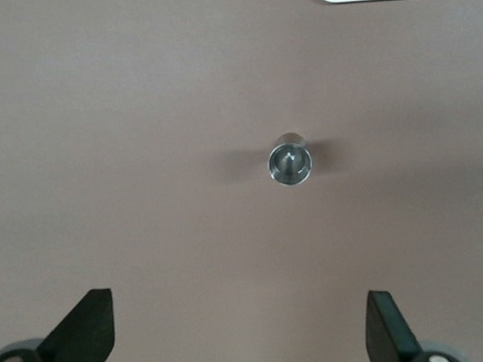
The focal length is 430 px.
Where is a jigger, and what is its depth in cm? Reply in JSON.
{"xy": [289, 160], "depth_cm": 46.7}
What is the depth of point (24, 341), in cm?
64.0
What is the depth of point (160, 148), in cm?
59.0
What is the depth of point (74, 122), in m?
0.588
